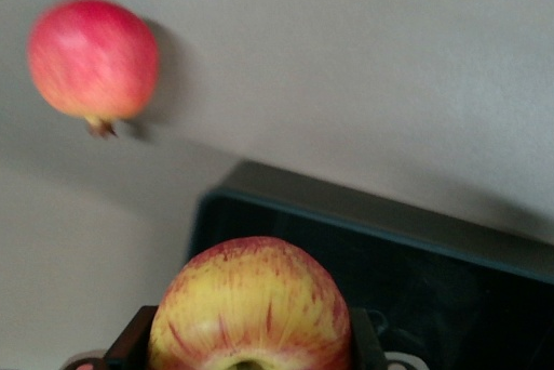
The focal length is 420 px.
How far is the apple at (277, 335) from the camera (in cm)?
13.4
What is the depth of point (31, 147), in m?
0.330
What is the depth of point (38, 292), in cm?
36.8
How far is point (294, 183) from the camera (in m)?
0.290
